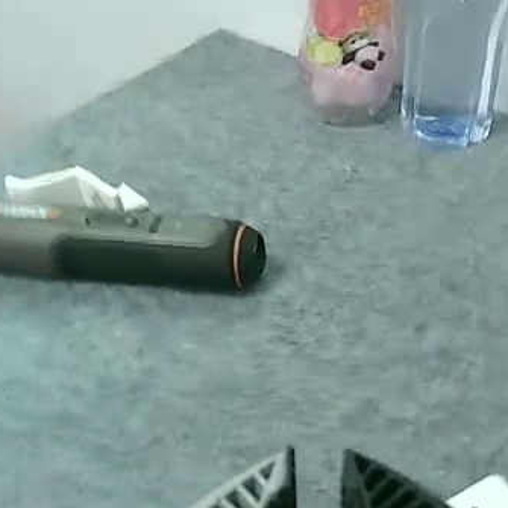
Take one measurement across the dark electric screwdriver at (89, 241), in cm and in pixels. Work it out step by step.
Actual size ≈ 3.4 cm
Edge pixels: (87, 279), (92, 210)
Apparent size = sqrt((92 - 87)^2 + (279 - 210)^2) = 69 px
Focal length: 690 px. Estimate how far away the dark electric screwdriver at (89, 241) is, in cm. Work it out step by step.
Depth = focal length * actual size / apparent size = 690 * 3.4 / 69 = 34.0 cm
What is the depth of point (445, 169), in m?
0.40
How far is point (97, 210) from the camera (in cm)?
34.3
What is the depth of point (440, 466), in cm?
25.4
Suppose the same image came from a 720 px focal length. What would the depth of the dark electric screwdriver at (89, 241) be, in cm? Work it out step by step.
Depth = focal length * actual size / apparent size = 720 * 3.4 / 69 = 35.5 cm
